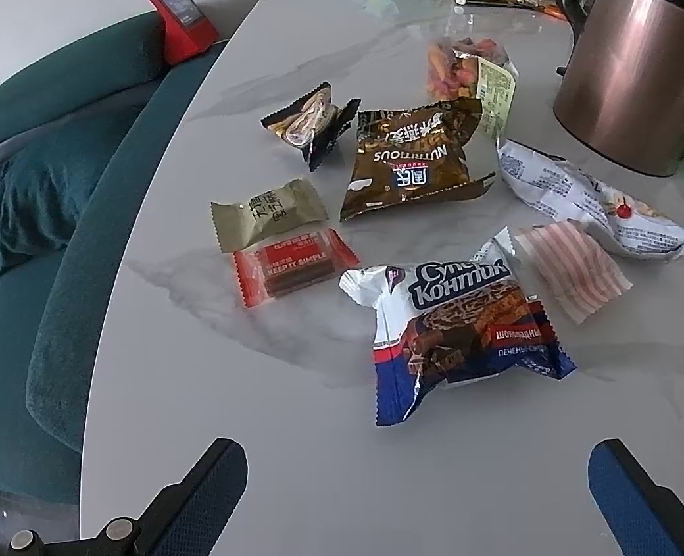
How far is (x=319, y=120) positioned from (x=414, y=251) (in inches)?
4.39

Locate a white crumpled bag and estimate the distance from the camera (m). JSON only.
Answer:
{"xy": [597, 198], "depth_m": 0.213}

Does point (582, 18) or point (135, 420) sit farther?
point (582, 18)

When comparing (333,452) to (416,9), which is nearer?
(333,452)

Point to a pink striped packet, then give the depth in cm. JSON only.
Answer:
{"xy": [574, 267], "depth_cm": 19.6}

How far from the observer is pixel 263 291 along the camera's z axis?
20.4 centimetres

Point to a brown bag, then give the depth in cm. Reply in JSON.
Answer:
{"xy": [413, 158], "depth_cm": 23.5}

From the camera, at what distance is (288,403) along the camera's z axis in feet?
0.581

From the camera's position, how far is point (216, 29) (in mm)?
830

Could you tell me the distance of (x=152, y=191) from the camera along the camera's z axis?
28.2cm

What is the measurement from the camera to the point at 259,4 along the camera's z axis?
2.074 feet

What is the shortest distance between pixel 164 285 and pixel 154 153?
1.311 feet

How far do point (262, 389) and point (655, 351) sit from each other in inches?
8.43

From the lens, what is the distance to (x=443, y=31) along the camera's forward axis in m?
0.480

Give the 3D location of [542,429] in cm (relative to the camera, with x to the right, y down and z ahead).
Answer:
(9.0, 6.9, 15.9)

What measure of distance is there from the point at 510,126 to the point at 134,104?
826mm

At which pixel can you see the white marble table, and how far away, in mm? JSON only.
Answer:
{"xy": [413, 540], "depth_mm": 136}

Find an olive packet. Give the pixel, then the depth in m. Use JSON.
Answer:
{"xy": [268, 211], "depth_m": 0.229}

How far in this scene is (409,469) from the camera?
0.155m

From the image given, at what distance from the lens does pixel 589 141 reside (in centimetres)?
29.4

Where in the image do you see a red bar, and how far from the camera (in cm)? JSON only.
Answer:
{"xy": [294, 267], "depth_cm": 20.4}

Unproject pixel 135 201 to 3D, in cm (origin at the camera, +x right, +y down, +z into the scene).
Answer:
(-26.9, -10.3, 46.9)

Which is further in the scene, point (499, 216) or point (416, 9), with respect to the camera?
point (416, 9)
